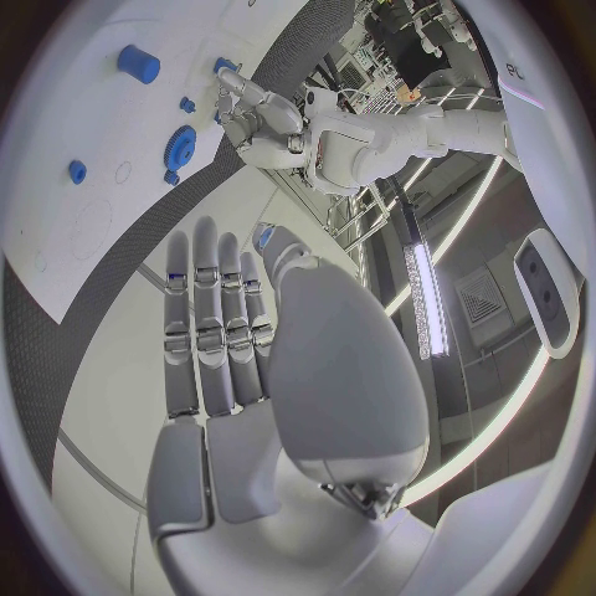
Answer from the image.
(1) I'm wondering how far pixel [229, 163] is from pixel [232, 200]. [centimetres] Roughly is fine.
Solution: 76 cm
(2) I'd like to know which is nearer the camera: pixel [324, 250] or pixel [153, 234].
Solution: pixel [153, 234]
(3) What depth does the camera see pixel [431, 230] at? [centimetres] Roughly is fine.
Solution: 264 cm
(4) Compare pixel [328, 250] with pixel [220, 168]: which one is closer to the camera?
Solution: pixel [220, 168]
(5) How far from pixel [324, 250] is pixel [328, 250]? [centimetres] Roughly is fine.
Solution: 3 cm
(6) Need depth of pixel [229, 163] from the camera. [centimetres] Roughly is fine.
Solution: 47 cm
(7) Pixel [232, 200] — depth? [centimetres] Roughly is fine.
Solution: 114 cm
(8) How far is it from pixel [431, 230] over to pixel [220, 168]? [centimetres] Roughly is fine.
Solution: 383 cm
